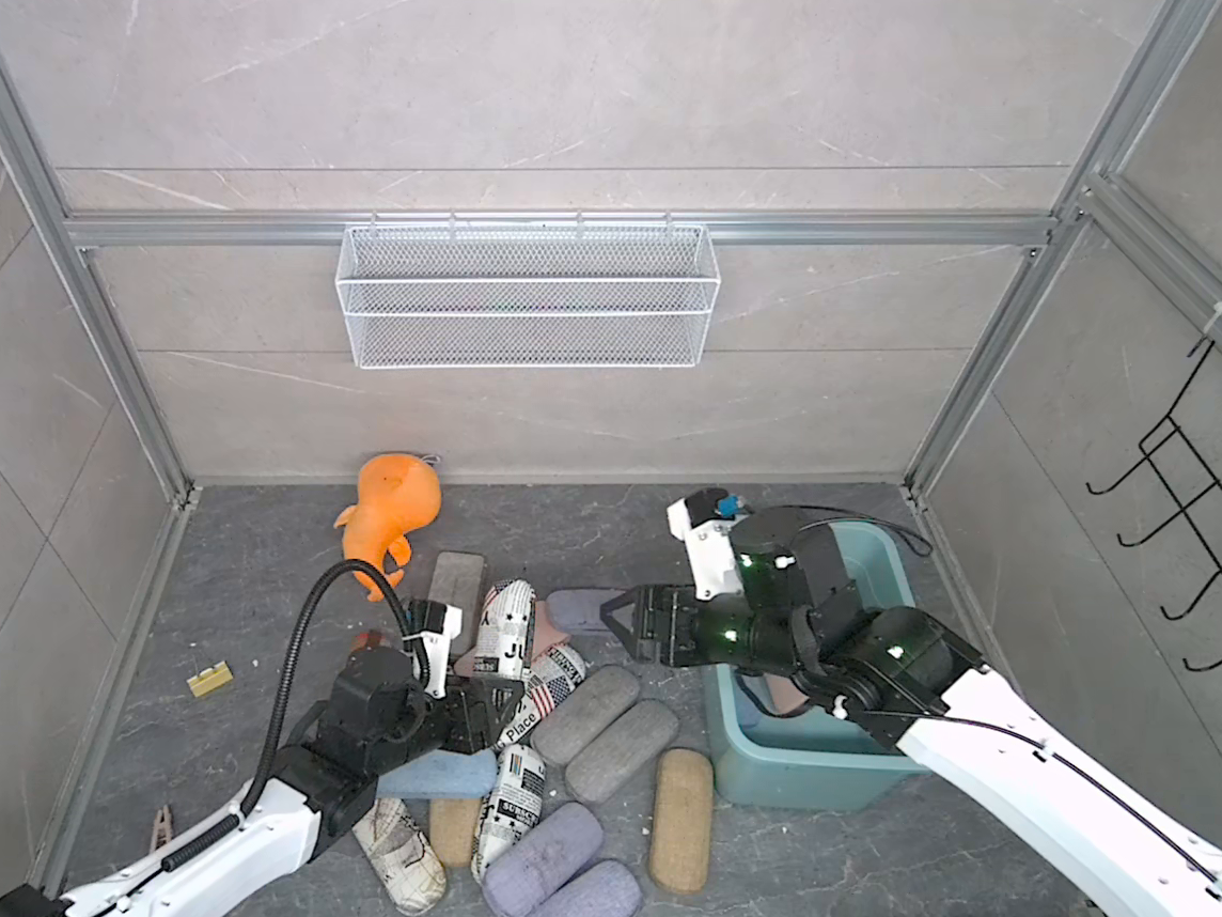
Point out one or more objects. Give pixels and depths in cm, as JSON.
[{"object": "grey fabric glasses case", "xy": [633, 741], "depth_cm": 91.6}, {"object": "newspaper print case", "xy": [517, 803], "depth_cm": 86.1}, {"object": "gold binder clip", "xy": [206, 681], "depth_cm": 98.8}, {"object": "white wire mesh basket", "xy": [410, 304], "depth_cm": 90.1}]
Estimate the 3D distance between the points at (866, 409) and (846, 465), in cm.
11.9
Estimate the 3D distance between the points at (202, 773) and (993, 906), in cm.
89.7
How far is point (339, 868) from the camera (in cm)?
86.0
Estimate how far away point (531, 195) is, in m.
0.920
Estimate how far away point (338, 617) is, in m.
1.073
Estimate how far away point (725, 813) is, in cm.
89.8
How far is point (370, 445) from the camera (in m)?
1.214
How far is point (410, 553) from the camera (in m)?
1.130
